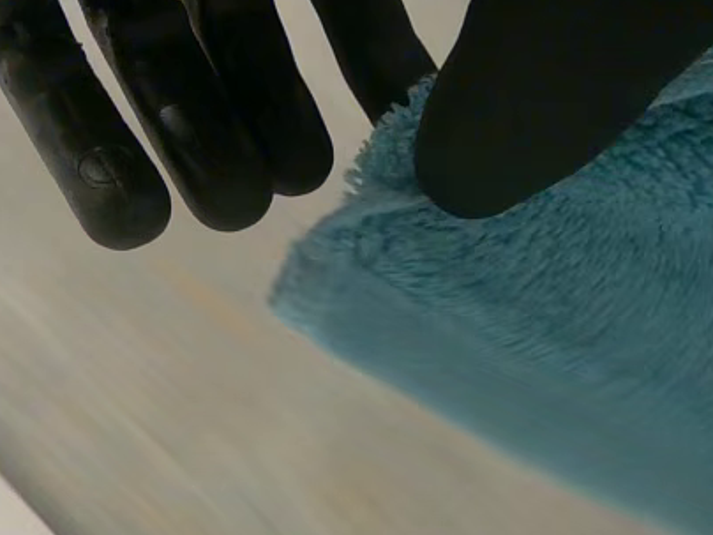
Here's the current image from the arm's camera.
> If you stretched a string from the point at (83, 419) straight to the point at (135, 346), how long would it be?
Approximately 2.7 inches.
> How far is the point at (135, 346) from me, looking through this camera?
20.7 inches.
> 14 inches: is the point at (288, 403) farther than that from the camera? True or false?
True
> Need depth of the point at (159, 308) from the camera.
Close to 20.6 inches.
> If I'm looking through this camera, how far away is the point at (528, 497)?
Depth: 20.5 inches.
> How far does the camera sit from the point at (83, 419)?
Around 20.7 inches.
